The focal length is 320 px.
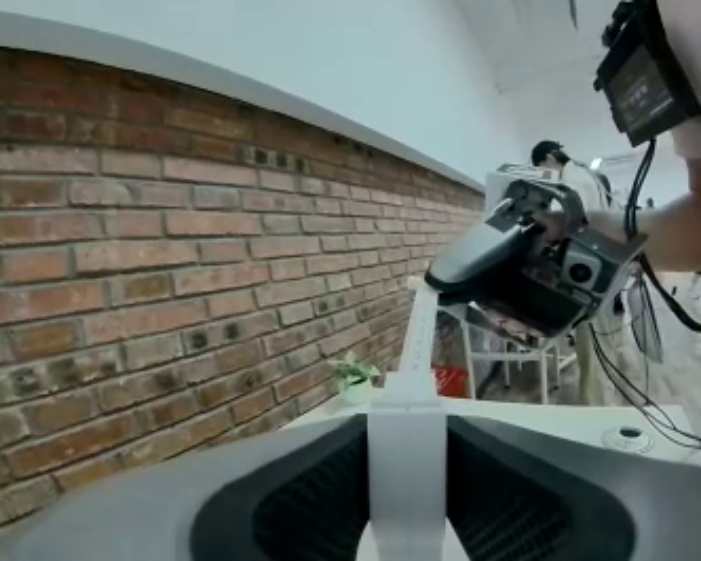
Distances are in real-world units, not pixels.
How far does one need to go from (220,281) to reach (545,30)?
3.491 metres

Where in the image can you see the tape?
(408, 359)

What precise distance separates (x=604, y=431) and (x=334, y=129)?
0.950m

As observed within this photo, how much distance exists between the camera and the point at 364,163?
1130 millimetres

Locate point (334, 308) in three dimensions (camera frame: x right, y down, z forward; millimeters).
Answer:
(-48, 85, 947)

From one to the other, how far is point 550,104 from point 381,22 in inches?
120.69

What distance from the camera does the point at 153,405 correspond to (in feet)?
1.754

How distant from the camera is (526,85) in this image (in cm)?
295.2

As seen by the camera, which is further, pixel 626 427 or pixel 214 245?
pixel 214 245

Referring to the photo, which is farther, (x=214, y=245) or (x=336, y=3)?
(x=336, y=3)

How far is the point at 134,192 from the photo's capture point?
0.538 metres

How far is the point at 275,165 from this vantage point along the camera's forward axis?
81.1 cm

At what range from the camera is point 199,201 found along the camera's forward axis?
0.645 metres

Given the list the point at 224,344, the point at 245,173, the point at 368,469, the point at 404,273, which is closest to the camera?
the point at 368,469

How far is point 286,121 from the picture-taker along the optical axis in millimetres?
840

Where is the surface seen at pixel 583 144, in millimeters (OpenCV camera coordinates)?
(2697, -1602, 2915)

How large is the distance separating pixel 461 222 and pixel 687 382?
1808 mm

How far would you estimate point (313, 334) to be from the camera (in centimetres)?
87.1
